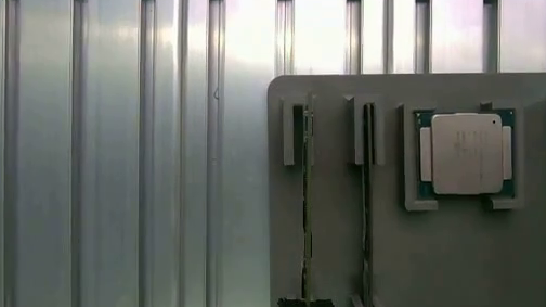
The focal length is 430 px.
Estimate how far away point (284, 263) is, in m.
0.241
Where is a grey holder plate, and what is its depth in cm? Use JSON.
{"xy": [458, 265], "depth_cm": 23.9}
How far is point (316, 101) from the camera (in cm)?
24.0
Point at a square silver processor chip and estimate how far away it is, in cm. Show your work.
Position in the image: (466, 140)
Edge pixels: (466, 114), (468, 195)
Span in pixels = √((468 − 466)² + (195 − 114)²) = 81 px
True span ≈ 4.3 cm
Distance from the camera = focal length × true span ÷ span in pixels = 430 × 4.3 ÷ 81 = 22.8 cm
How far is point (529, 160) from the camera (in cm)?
23.9
